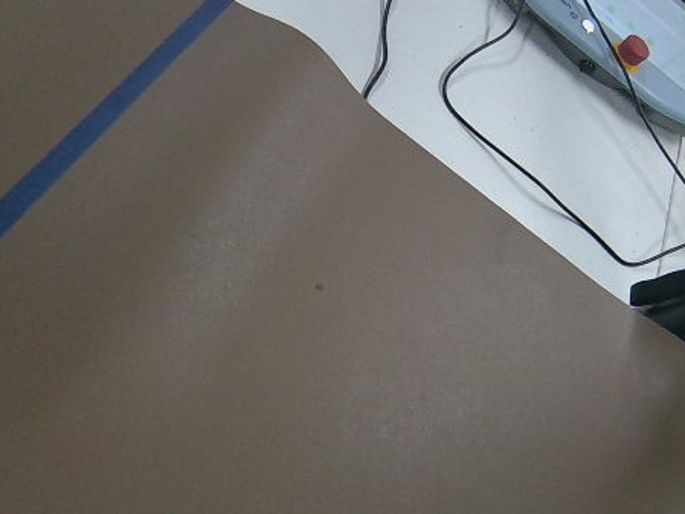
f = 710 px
Point 153,95 sits 0.329 metres from the camera.
The depth of point 553,6 is 0.662 metres.
In camera coordinates, point 296,180 has a depth of 0.346 metres.
A straight line from point 652,6 to point 357,411 would be 0.661 metres long.
Depth comparison of point 386,250 and point 652,6: the farther is point 652,6.
Seen from the camera, point 49,131 lies at a depth of 0.299 metres.
Point 357,411 sits 0.311 metres from the camera.
